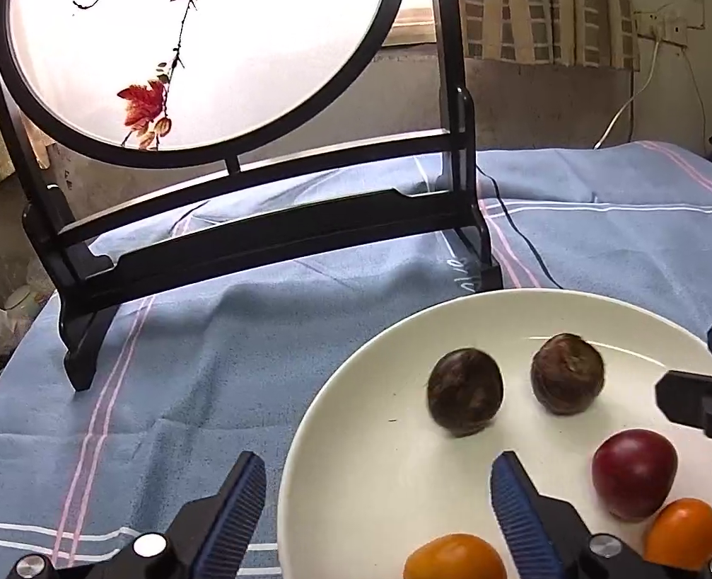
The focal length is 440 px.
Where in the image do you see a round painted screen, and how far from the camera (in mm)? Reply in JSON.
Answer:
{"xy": [199, 13], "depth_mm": 239}

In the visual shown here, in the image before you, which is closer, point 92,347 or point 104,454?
point 104,454

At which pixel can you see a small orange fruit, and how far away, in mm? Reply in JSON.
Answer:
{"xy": [681, 532], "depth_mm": 113}

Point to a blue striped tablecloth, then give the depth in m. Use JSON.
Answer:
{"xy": [156, 396], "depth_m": 0.273}

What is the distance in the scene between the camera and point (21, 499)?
20.5cm

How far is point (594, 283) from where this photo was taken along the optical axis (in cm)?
30.7

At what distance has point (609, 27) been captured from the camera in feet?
2.214

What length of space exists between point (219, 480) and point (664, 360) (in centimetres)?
26.9

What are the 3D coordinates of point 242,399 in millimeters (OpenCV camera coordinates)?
(-73, 68, 263)

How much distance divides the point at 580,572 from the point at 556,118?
110.5 cm

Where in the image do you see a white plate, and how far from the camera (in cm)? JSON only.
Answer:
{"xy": [355, 474], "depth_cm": 19.3}

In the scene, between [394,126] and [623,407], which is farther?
[394,126]

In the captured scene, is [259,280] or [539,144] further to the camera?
[539,144]

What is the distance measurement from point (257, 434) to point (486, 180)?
36.2 cm

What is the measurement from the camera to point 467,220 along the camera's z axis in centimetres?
32.4

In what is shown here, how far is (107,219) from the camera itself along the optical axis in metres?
0.307

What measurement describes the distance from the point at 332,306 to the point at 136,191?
90.7 cm

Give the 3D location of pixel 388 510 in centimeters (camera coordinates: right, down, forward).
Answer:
(1.4, 10.1, 18.1)

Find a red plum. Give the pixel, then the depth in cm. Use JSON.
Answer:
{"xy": [634, 472], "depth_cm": 14.1}

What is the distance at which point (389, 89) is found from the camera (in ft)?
3.028

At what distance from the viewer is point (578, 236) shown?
1.198 feet

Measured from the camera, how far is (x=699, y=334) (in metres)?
0.243
